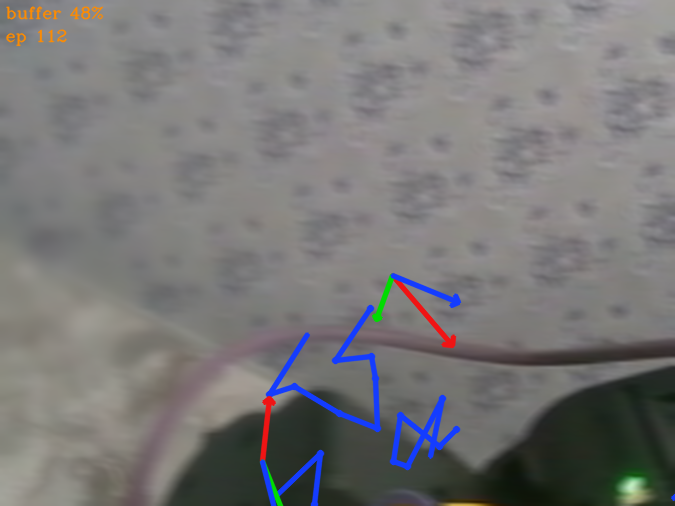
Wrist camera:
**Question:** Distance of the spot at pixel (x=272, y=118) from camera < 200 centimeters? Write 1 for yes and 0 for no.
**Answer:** 1

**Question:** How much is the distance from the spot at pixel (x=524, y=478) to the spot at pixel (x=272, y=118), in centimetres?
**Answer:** 45.1

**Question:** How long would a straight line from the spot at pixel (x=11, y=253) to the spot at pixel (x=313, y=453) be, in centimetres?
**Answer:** 55.6

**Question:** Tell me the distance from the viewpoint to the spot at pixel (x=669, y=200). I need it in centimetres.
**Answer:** 59.4

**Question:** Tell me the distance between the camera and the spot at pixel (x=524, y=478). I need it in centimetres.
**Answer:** 26.8

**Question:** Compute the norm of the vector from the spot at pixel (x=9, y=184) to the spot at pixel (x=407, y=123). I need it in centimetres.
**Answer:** 36.4

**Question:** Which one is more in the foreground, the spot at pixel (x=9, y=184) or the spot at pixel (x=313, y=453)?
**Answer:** spot at pixel (x=313, y=453)

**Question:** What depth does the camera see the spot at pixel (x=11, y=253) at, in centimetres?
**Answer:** 72.0

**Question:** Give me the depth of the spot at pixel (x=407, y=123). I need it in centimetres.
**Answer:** 63.6

